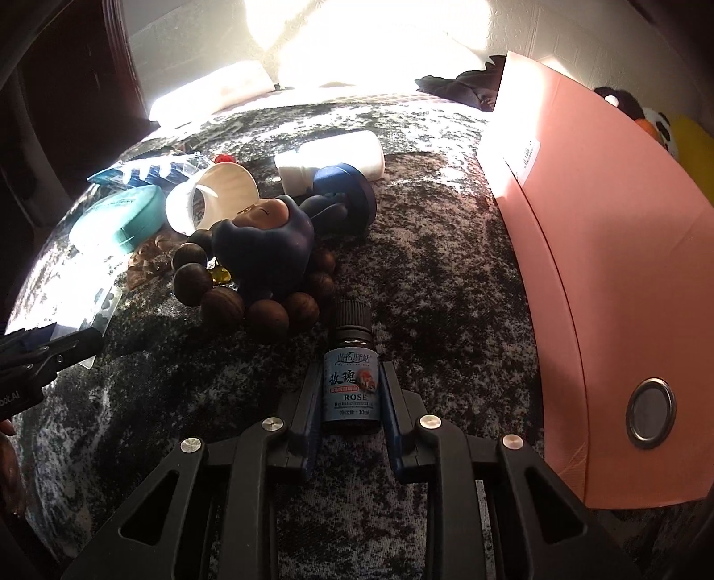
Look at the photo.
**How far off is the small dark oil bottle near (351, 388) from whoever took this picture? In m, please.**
0.101 m.

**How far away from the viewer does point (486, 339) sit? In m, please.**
0.136 m.

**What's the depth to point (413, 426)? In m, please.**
0.076 m.

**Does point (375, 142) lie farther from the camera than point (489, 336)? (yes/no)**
Yes.

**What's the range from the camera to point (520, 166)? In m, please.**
0.157 m.

